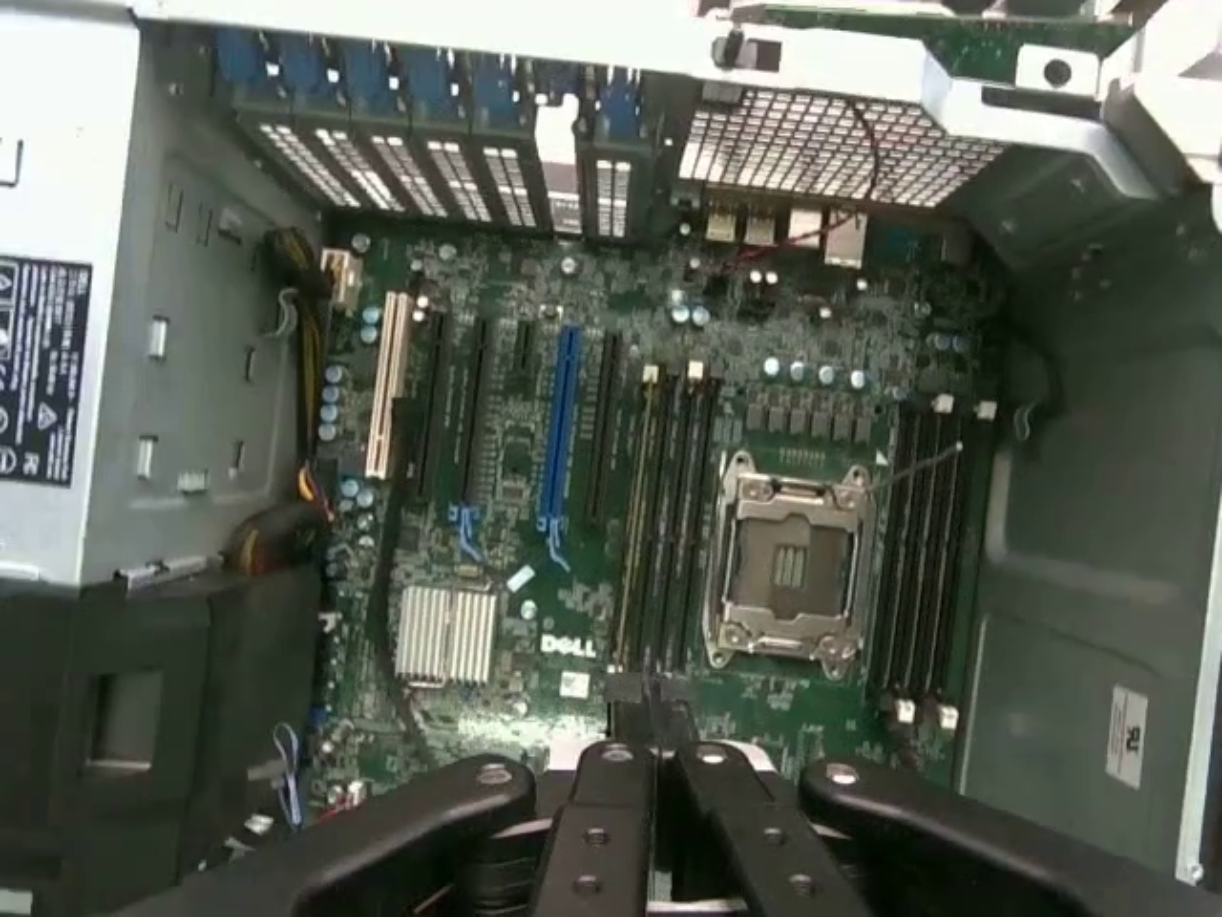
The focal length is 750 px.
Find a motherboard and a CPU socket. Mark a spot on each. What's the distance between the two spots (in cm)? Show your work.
Motherboard: at (690, 459), depth ≈ 35.9 cm
CPU socket: at (791, 535), depth ≈ 35.7 cm
Difference across the image ≈ 6.0 cm
Depth difference = 35.9 − 35.7 = 0.2 cm
Distance = √(difference across the image² + depth difference²) = √(6.0² + 0.2²) = 6.0 cm
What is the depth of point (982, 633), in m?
0.353
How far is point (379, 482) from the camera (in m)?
0.358
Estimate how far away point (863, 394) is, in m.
0.360
